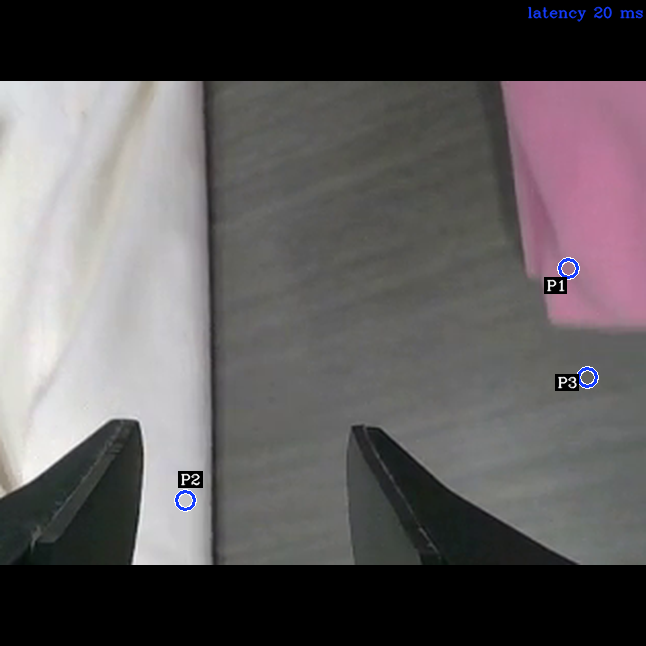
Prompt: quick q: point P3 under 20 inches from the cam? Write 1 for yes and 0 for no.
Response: 1

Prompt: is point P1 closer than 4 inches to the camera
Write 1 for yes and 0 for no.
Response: 0

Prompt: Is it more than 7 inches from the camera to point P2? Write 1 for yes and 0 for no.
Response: 1

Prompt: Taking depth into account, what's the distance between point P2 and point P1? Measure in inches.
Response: Roughly 5.7 inches.

